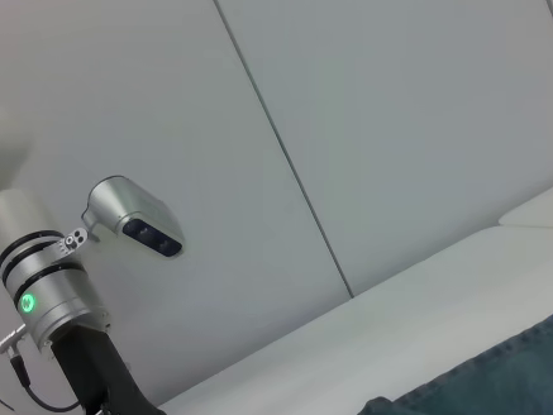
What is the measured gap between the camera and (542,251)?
76.3cm

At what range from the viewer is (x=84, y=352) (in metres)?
0.51

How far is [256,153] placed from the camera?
86.6 centimetres

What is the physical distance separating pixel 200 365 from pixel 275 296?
0.11m

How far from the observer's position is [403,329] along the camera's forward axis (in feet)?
2.39

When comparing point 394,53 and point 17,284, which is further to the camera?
point 394,53

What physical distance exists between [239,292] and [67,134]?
256 millimetres

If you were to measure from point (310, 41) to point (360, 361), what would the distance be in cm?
37.5

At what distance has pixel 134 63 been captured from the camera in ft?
2.71

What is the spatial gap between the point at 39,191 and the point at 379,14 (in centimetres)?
43.1

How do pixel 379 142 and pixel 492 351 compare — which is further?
pixel 379 142

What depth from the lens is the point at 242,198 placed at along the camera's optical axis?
86.4 cm

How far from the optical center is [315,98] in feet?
2.88

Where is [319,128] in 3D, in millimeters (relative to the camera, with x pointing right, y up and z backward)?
(50, 91, -883)

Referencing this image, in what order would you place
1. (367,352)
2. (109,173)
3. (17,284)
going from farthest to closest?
(109,173) → (367,352) → (17,284)

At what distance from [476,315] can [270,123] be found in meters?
0.32

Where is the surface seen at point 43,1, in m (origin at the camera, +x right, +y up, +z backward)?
(-0.242, 0.214, -0.801)

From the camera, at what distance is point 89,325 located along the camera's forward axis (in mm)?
523

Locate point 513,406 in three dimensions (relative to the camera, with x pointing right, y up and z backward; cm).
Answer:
(15.2, -12.8, -49.9)

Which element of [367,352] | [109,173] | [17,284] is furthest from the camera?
[109,173]

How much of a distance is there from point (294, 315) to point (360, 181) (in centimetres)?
17.4

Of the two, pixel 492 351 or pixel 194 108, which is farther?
pixel 194 108

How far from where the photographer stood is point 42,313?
0.52m
